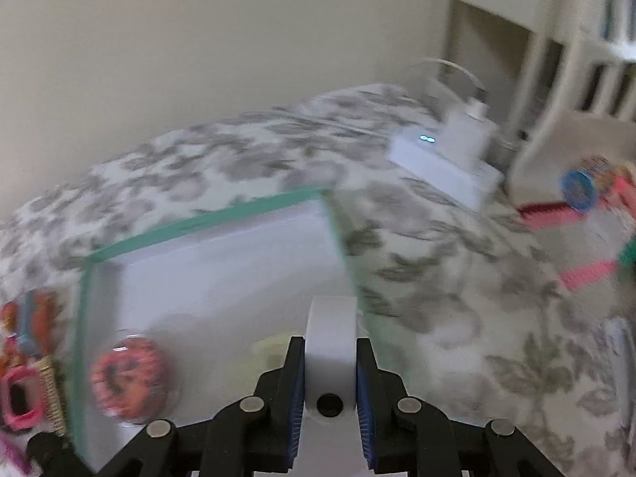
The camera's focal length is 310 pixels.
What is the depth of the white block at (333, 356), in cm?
10.9
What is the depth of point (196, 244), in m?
0.26
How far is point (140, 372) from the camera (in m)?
0.17
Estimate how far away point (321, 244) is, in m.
0.25
